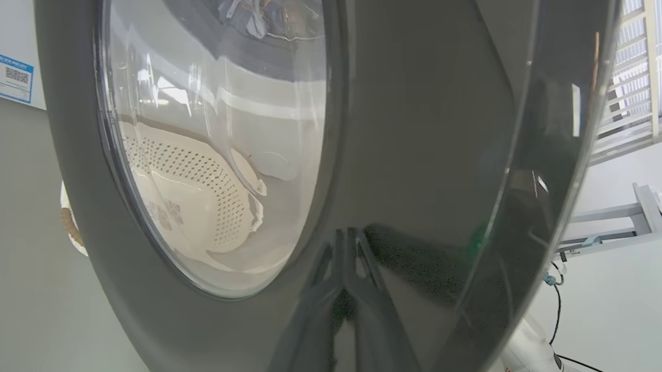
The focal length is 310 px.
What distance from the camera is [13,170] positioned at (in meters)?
0.465

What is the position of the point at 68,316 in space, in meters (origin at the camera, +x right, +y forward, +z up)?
(-0.380, 0.457, -0.188)

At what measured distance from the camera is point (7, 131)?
472 millimetres

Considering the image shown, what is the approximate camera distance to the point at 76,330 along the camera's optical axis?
1.502 ft

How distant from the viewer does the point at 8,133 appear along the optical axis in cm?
47.2

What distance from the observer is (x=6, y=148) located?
465 millimetres

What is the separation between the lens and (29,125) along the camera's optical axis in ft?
1.620

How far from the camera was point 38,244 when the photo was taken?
0.460 m

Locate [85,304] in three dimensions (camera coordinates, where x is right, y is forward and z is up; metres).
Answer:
(-0.367, 0.474, -0.178)

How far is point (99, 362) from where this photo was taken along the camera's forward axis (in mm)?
459

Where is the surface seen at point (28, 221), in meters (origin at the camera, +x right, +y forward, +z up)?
(-0.440, 0.460, -0.052)

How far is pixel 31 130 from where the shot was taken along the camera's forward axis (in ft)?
1.617
